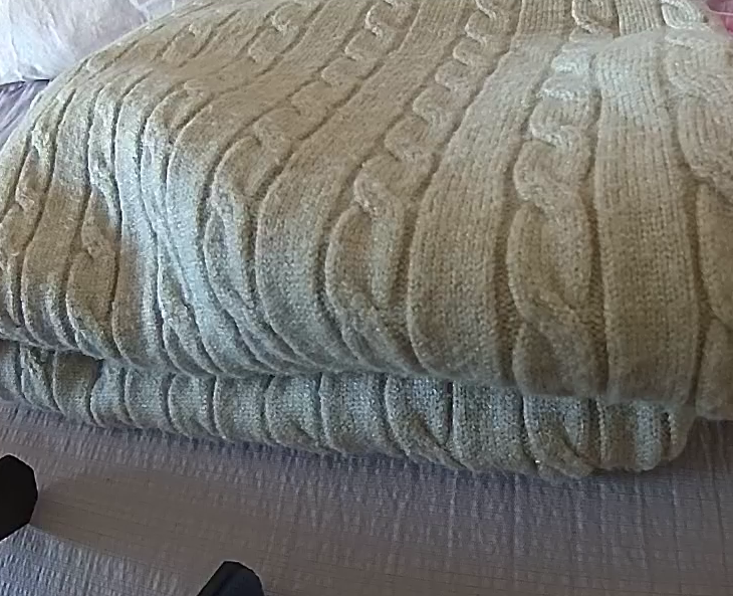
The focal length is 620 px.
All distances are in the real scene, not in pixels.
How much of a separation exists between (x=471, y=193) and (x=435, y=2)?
95mm

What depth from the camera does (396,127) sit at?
0.362 feet

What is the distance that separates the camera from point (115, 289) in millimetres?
127

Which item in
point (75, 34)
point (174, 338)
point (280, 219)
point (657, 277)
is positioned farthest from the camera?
point (75, 34)

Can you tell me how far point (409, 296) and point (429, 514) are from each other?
46mm

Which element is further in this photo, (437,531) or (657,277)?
(437,531)

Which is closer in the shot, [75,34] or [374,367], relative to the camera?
[374,367]

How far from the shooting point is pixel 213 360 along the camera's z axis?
0.399 feet

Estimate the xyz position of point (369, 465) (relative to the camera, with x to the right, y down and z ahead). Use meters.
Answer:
(0.000, 0.034, 0.124)

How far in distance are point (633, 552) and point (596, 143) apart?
0.072 meters

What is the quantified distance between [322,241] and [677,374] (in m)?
0.057

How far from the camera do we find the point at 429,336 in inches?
3.59

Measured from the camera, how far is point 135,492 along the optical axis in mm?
130

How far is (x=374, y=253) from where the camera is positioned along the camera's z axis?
93 mm

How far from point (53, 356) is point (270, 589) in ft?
0.284

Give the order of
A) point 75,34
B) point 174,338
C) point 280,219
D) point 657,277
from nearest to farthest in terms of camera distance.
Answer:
point 657,277
point 280,219
point 174,338
point 75,34

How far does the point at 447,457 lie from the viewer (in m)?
0.113

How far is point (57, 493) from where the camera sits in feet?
0.444

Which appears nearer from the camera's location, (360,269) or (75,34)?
(360,269)

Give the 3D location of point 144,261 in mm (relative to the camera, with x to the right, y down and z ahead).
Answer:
(-47, -9, 125)

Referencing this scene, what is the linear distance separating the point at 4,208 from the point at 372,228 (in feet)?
0.366

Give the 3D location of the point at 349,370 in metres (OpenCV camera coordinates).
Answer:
(-0.003, 0.013, 0.109)

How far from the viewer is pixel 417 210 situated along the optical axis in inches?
3.65
